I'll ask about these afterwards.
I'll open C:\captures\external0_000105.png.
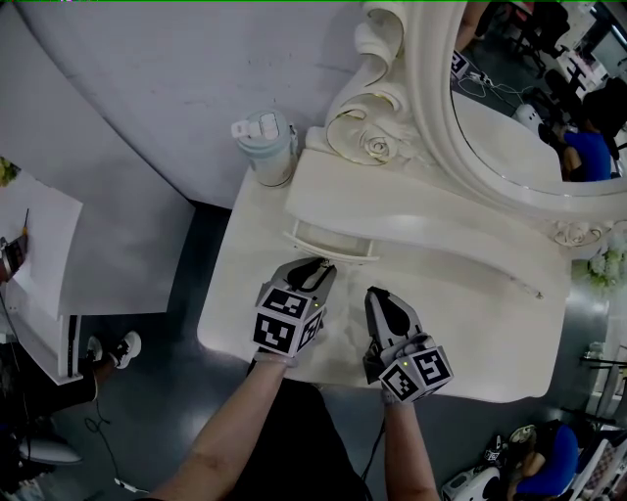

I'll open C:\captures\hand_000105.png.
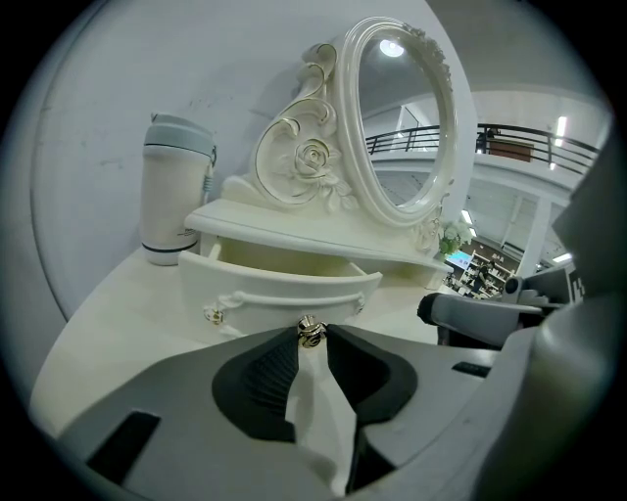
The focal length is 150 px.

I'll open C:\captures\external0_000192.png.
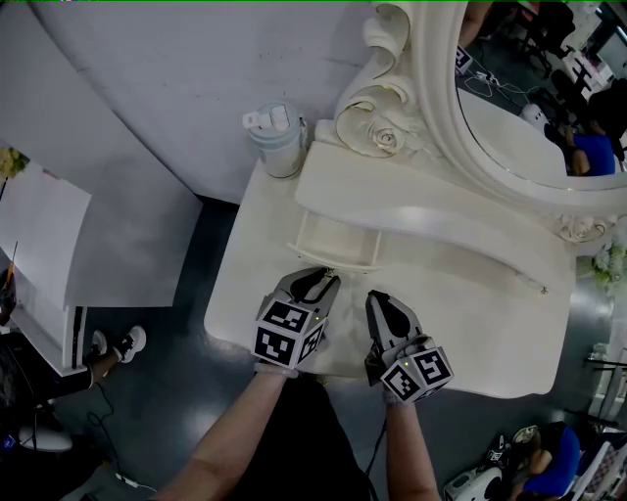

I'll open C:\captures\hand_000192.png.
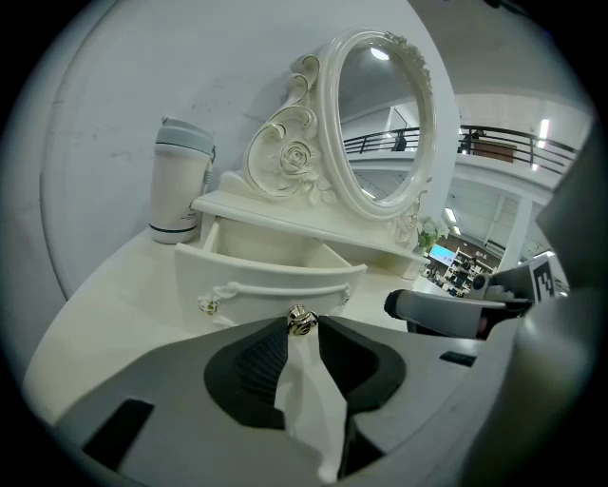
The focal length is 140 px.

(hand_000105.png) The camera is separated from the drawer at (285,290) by 0.100m.
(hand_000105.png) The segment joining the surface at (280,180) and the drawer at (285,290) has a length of 0.183m.
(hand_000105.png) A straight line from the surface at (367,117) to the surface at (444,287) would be 6.081m long.
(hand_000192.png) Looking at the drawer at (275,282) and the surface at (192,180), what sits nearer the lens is the drawer at (275,282).
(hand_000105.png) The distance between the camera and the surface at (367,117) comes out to 3.979m.
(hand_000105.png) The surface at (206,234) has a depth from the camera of 0.109m.
